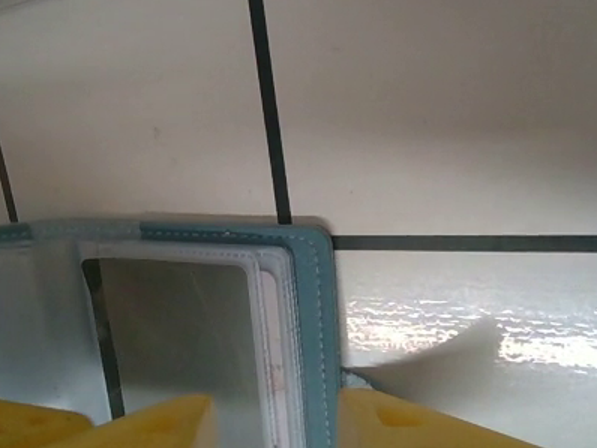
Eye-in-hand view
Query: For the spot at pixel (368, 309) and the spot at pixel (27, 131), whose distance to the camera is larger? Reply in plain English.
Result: Between the spot at pixel (27, 131) and the spot at pixel (368, 309), the one that lies farther from the camera is the spot at pixel (27, 131).
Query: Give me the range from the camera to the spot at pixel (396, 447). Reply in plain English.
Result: The camera is separated from the spot at pixel (396, 447) by 7.1 cm.
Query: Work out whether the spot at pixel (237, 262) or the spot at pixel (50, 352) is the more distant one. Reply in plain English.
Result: In terms of distance to the camera, between the spot at pixel (237, 262) and the spot at pixel (50, 352) the larger belongs to the spot at pixel (50, 352).
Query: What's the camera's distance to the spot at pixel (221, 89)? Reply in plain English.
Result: From the viewpoint of this photo, the spot at pixel (221, 89) is 15.2 cm away.
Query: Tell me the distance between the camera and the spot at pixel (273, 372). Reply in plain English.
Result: The spot at pixel (273, 372) appears at a camera distance of 16.5 cm.
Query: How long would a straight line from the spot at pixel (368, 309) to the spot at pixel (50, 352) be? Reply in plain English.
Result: The spot at pixel (368, 309) and the spot at pixel (50, 352) are 10.5 cm apart.
